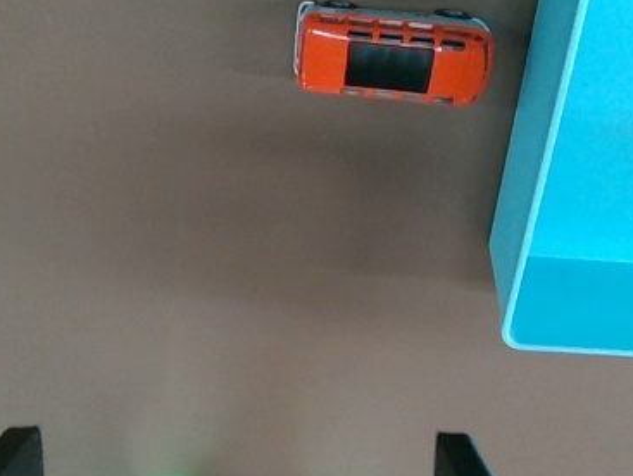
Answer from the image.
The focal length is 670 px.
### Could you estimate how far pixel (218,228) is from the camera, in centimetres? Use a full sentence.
The distance between the lens and pixel (218,228) is 51.2 centimetres.

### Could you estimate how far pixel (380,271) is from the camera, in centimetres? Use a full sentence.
The distance between the lens and pixel (380,271) is 52.6 centimetres.

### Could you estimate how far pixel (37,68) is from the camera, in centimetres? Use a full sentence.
The distance between the lens and pixel (37,68) is 45.0 centimetres.

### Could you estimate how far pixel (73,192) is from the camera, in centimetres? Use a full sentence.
The distance between the lens and pixel (73,192) is 50.0 centimetres.

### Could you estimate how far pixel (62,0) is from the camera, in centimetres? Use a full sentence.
The distance between the lens and pixel (62,0) is 42.7 centimetres.

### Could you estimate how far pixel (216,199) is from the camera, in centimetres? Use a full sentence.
The distance between the lens and pixel (216,199) is 49.9 centimetres.

